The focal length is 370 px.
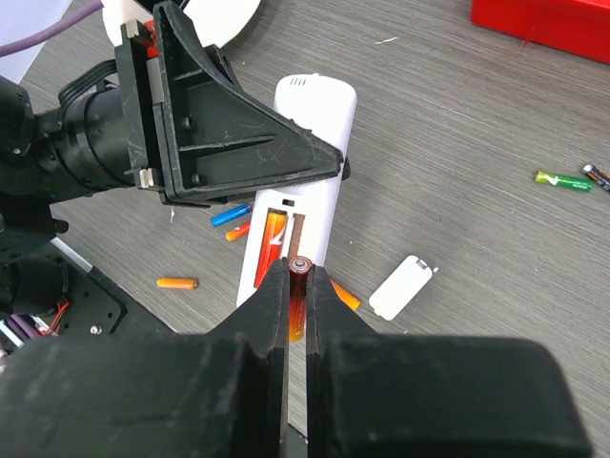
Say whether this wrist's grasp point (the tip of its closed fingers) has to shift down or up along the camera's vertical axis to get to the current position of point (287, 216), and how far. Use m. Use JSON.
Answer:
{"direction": "up", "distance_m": 0.025}

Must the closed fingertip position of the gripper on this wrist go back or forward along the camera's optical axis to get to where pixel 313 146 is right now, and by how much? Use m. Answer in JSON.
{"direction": "forward", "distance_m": 0.035}

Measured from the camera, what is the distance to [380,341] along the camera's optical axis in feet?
0.115

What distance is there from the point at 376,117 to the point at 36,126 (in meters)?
0.280

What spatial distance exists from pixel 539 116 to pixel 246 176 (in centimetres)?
29.1

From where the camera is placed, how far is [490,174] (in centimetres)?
33.6

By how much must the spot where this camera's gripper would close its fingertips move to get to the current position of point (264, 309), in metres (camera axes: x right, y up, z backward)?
(-0.008, -0.003, 0.053)

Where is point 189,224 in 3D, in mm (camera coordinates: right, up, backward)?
(-125, 4, -399)

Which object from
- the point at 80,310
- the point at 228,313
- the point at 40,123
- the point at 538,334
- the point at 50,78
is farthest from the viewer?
the point at 50,78

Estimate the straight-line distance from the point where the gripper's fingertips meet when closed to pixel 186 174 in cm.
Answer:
8.2

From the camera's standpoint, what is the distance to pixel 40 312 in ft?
1.289

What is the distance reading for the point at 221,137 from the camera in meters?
0.194

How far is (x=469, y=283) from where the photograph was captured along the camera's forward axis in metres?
0.324

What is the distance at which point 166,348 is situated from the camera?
0.111ft

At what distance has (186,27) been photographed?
0.621 ft

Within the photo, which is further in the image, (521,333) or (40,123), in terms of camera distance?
(521,333)

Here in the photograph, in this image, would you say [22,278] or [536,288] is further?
[22,278]

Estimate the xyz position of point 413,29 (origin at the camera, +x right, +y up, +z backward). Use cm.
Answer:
(10.9, 20.4, -37.9)

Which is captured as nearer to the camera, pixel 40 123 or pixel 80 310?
pixel 40 123

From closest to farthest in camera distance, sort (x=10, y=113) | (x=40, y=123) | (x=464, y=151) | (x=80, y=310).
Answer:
(x=10, y=113)
(x=40, y=123)
(x=464, y=151)
(x=80, y=310)

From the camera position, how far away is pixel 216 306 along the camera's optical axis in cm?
37.6

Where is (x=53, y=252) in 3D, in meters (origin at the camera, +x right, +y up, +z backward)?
(-0.290, -0.027, -0.424)

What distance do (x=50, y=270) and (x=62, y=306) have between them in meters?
0.042

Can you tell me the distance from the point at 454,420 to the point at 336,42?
42.4cm

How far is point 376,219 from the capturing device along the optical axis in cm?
35.3

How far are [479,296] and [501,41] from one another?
243 millimetres

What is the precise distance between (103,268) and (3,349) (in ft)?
1.419
